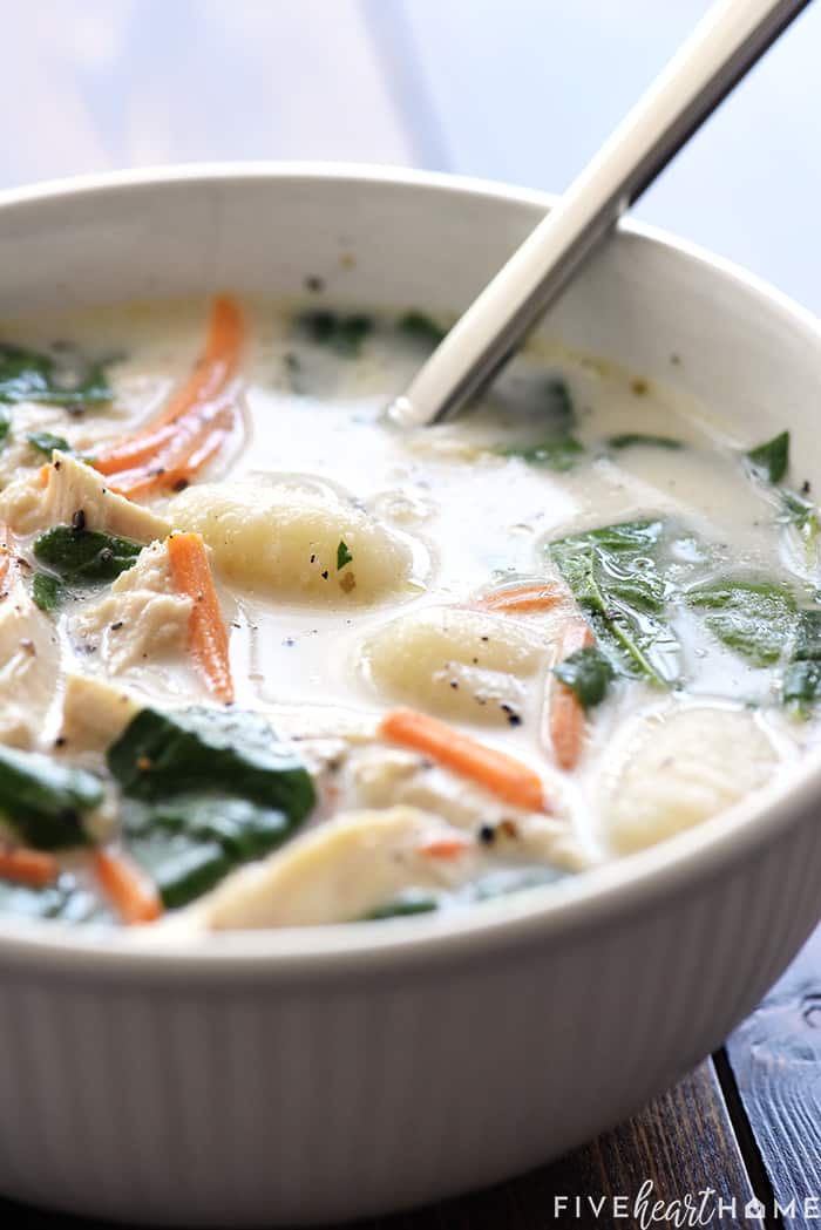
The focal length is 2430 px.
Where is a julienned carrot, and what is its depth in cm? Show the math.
Pixel: (184, 416)
Endpoints: (128, 493), (244, 325)
Apparent size = √((244 − 128)² + (493 − 325)²) = 204 px
Real size ≈ 2.7 cm
Distance from the camera = focal length × real size ÷ apparent size = 2430 × 2.7 ÷ 204 = 32.2 cm
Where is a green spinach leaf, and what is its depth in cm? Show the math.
Pixel: (210, 759)
Endpoints: (113, 745), (309, 776)
Apparent size = √((309 − 113)² + (776 − 745)²) = 198 px
Real size ≈ 2.1 cm
Distance from the camera = focal length × real size ÷ apparent size = 2430 × 2.1 ÷ 198 = 25.8 cm
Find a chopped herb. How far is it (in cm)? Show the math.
Pixel: (623, 596)
Endpoints: (595, 530), (660, 683)
Apparent size = √((660 − 595)² + (683 − 530)²) = 166 px
Real size ≈ 2.0 cm
Distance from the camera = focal length × real size ÷ apparent size = 2430 × 2.0 ÷ 166 = 29.3 cm
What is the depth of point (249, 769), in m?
0.253
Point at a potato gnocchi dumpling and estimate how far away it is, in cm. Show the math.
Pixel: (297, 543)
Endpoints: (171, 505), (418, 577)
Apparent size = √((418 − 171)² + (577 − 505)²) = 257 px
Real size ≈ 3.1 cm
Distance from the camera = focal length × real size ÷ apparent size = 2430 × 3.1 ÷ 257 = 29.3 cm
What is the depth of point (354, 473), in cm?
31.8
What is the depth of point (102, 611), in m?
0.282
